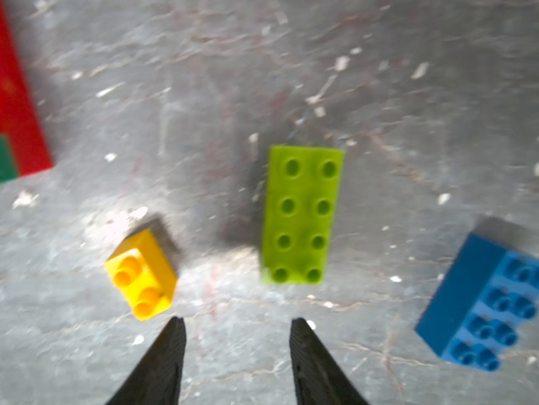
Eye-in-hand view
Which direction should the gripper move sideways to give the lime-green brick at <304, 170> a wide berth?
Left
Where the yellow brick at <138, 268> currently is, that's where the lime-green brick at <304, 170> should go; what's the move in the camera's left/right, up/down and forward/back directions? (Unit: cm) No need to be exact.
Left 7 cm, down 4 cm, back 0 cm
